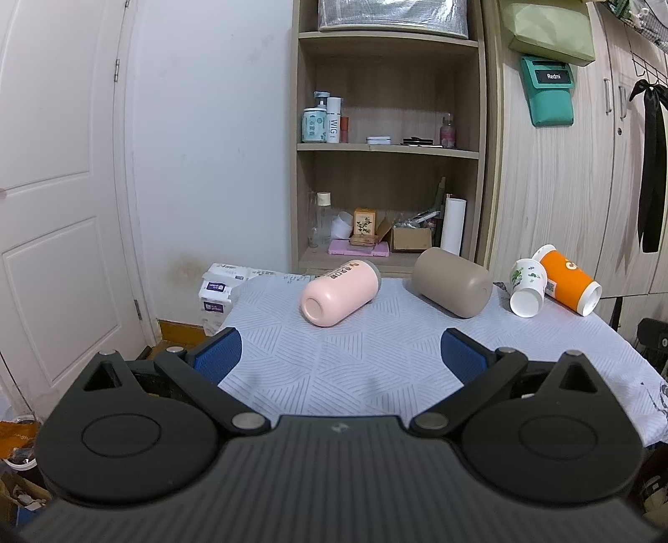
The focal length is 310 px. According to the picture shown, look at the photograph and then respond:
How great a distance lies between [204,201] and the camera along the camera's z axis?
46.64 inches

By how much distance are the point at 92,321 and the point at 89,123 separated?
0.81m

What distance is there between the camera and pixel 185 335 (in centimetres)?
143.1

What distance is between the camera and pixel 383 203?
1.04 metres

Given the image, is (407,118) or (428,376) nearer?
(428,376)

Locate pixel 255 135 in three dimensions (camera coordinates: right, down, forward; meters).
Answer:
(-0.308, -0.460, 1.079)

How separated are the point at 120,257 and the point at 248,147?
76.1 cm

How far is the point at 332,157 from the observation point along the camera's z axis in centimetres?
99.8

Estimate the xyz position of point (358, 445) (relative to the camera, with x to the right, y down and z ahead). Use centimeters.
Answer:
(0.4, 3.7, 5.3)

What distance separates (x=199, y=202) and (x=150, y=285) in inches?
21.36

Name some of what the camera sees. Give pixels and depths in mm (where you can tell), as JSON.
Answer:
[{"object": "pink cup", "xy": [340, 293], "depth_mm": 374}, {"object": "orange paper cup", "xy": [570, 280], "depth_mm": 410}, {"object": "white leaf-print paper cup", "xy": [527, 287], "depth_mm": 390}, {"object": "white door", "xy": [54, 188]}, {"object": "open wooden shelf", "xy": [388, 148], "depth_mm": 724}, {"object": "taupe cup", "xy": [453, 282], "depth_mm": 398}]

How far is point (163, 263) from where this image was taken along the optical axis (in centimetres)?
129.9

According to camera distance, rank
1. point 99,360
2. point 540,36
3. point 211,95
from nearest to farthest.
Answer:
1. point 99,360
2. point 540,36
3. point 211,95

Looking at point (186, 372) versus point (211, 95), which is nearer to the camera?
point (186, 372)

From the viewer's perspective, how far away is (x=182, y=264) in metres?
1.29

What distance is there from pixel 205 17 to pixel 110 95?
0.52 metres

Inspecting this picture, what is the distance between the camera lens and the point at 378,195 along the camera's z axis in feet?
3.38

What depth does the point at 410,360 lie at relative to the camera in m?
0.33
